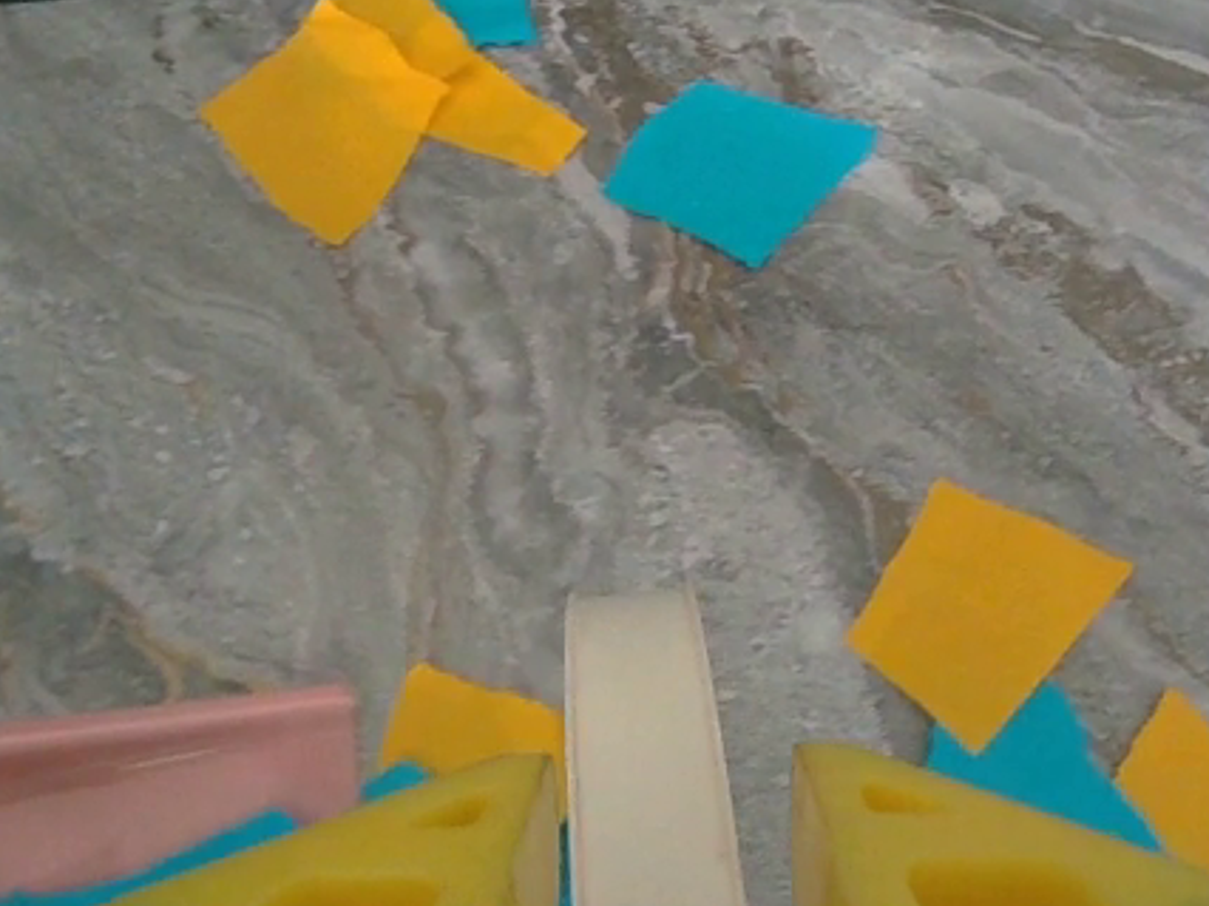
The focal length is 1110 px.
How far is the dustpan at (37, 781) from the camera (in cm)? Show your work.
True span ≈ 3.6 cm
Opposite edges: (21, 722), (67, 886)
Span in the image = √((67 - 21)² + (886 - 722)²) = 170 px
Depth = focal length · true span / span in the image = 1110 · 3.6 / 170 = 23.5 cm
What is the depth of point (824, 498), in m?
0.278
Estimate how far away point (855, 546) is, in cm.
27.2
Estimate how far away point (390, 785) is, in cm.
24.5
